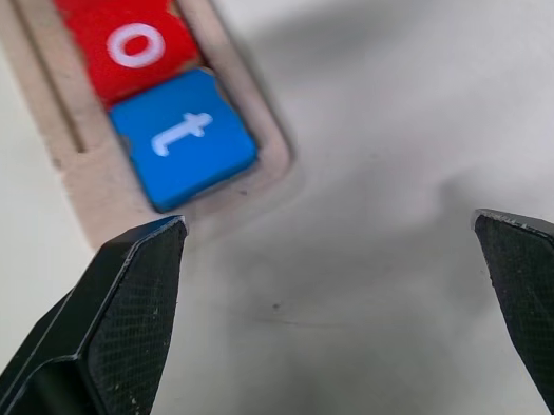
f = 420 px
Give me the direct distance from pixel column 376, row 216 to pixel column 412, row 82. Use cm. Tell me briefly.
Around 4.9 cm, point to point.

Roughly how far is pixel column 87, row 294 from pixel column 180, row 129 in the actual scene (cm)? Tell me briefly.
Estimated: 7.2 cm.

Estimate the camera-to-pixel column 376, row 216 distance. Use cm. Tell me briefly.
About 13.0 cm.

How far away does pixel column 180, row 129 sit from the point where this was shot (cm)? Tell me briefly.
It's 12.7 cm away.

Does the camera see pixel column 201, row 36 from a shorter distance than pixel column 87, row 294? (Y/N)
N

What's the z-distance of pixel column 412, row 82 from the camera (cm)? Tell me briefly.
Around 13.9 cm.

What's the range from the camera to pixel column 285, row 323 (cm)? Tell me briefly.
12.3 cm from the camera.

